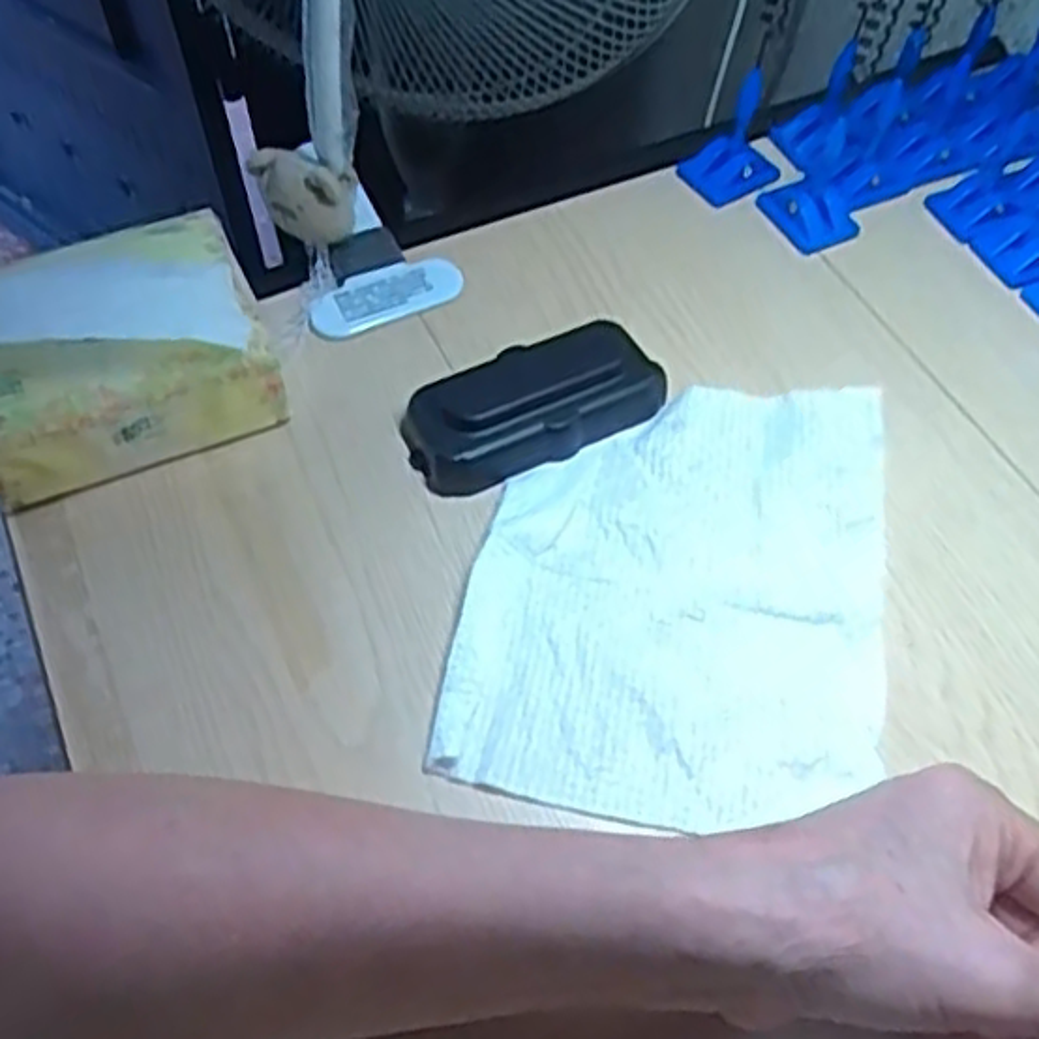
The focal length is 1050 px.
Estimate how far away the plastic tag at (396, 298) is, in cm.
48.9
